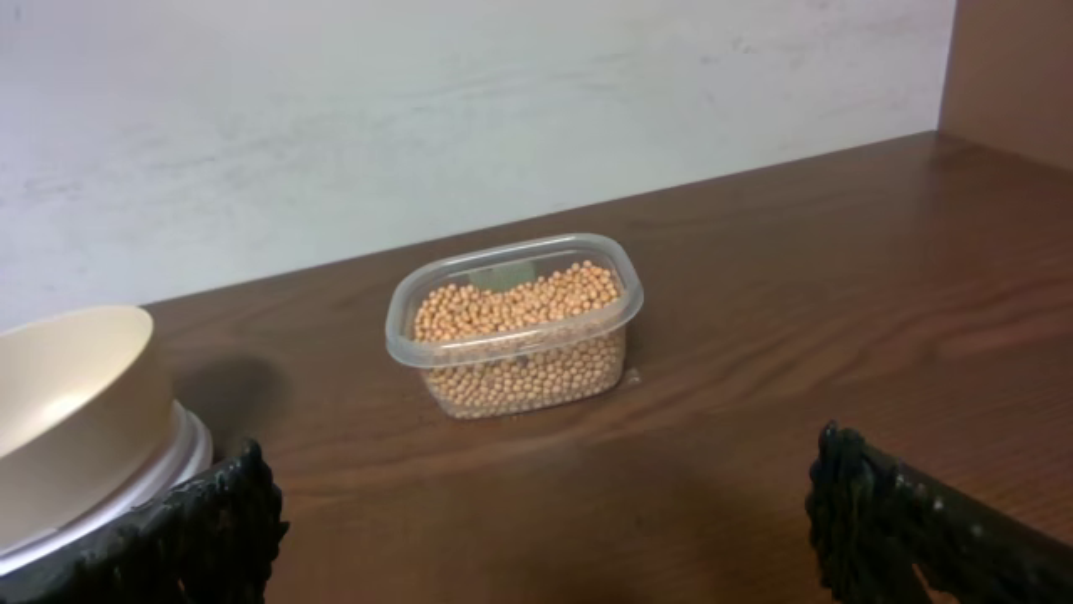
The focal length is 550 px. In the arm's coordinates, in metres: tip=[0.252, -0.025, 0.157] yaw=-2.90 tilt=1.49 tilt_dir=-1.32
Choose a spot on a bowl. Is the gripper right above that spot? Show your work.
Bowl: pixel (84, 376)
Spot straight below the gripper: below the image
Offset right in the image ≈ -0.320 m
Offset up in the image ≈ 0.221 m
Image right, in the arm's axes = (cos(yaw), sin(yaw)) = (cos(-2.90), sin(-2.90)) = (-0.971, -0.239)
Image up, in the arm's axes = (-sin(yaw), cos(yaw)) = (0.239, -0.971)
Move = offset right × image right + offset up × image up = -0.320 × (-0.971, -0.239) + 0.221 × (0.239, -0.971) = (0.364, -0.138) m
New position = tip + move = (0.252, -0.025) + (0.364, -0.138) = (0.616, -0.163) m
Length of the move = √(0.364² + (-0.138)²) = 0.389 m
Lined up (within 0.02 m)? 0.389 ≥ 0.02, so no
